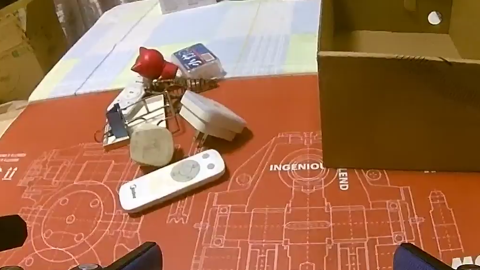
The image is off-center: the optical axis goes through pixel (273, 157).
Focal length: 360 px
Assuming the axes x right, y up, z backward, what is the location of the white remote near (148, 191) in millimeters relative to the camera?
-134, -32, -354
